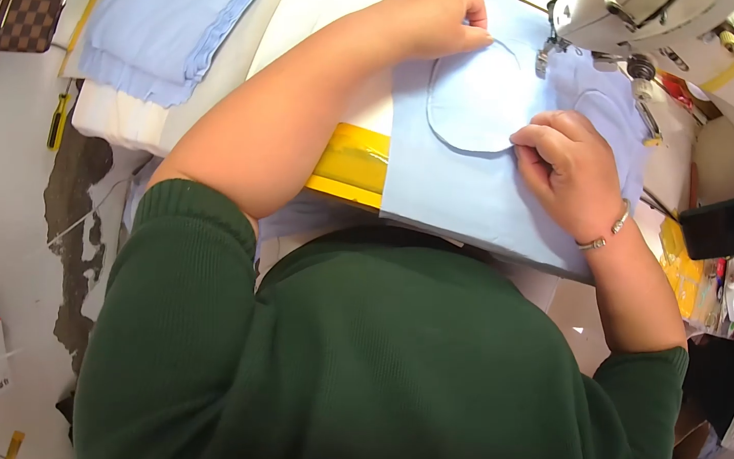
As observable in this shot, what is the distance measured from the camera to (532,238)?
269mm

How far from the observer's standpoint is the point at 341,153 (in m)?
0.272

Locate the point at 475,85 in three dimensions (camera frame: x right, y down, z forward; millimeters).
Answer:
(103, -135, 262)

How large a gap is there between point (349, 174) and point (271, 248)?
0.223 metres

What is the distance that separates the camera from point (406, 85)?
26.6 cm

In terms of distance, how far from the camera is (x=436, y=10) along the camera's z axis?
186 mm

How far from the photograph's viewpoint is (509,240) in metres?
0.272

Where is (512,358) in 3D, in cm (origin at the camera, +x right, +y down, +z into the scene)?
(10.0, 8.9, 18.7)

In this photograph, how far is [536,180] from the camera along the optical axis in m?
0.239

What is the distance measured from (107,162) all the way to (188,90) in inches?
17.33

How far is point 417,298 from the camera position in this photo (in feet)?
0.734

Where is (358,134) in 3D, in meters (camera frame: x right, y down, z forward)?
(-0.007, -0.084, 0.272)

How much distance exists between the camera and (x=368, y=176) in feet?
0.891

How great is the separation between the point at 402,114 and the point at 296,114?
107 mm

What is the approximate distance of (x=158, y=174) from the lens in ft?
0.636
